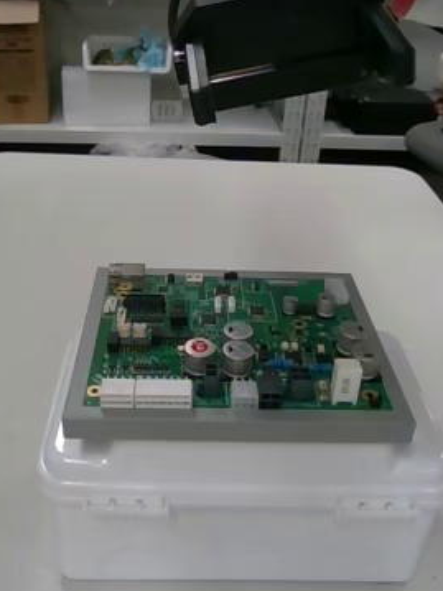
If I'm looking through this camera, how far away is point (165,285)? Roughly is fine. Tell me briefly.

Its depth is about 48 cm.

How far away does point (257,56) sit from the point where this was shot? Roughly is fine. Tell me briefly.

Point (257,56) sits about 36 cm away.

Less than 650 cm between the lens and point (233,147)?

Yes.

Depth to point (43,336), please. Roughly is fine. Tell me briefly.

The depth is 66 cm.

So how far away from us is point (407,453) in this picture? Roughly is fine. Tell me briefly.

Somewhere near 40 cm.

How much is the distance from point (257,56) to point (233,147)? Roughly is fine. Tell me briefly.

I'd say 244 cm.

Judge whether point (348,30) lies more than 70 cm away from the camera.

No.

